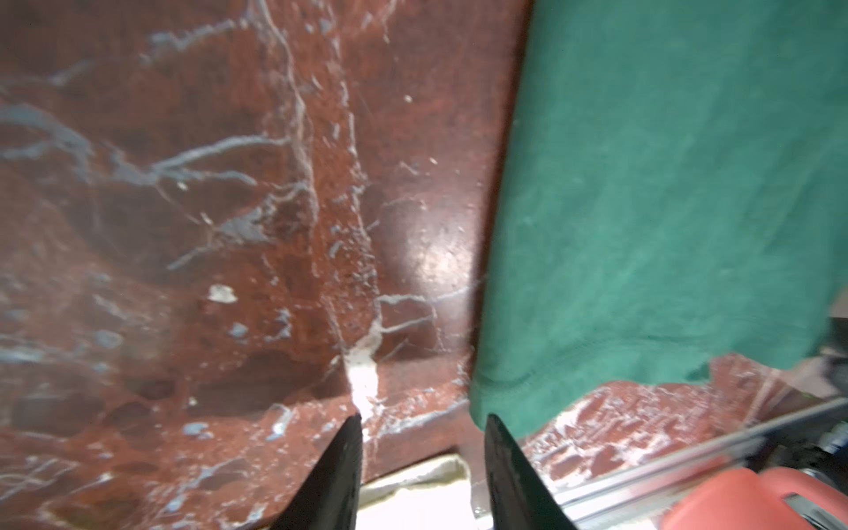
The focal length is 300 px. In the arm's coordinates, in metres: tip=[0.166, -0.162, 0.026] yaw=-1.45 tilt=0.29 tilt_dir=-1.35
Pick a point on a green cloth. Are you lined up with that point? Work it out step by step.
Green cloth: pixel (667, 256)
Going straight down, the gripper lands at: (402, 382)
Error right in the image ~ 0.102 m
Error up in the image ~ 0.040 m
Image right, in the arm's axes = (cos(yaw), sin(yaw)) = (cos(-1.45), sin(-1.45)) = (0.121, -0.993)
Image up, in the arm's axes = (-sin(yaw), cos(yaw)) = (0.993, 0.121)
Move = error right * image right + error up * image up = 0.102 * (0.121, -0.993) + 0.040 * (0.993, 0.121) = (0.052, -0.096) m
Goal = tip + move = (0.166, -0.162) + (0.052, -0.096) = (0.218, -0.258) m
Length of the move = sqrt(0.052**2 + (-0.096)**2) = 0.109 m
Lined up (within 0.02 m)? 0.109 >= 0.02, so no
